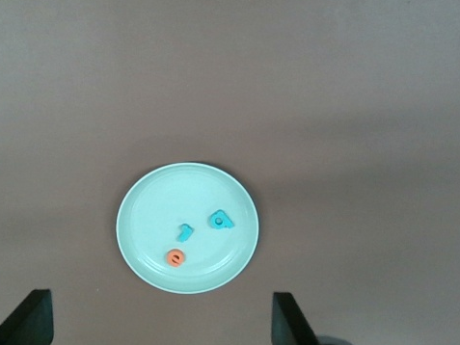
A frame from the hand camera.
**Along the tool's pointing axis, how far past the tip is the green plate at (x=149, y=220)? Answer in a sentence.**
Depth-wise, along the approach, the green plate at (x=149, y=220) lies in front of the fingers by 370 mm.

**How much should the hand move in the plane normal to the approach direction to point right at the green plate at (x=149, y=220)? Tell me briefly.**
You'd move 44 mm left and 64 mm down.

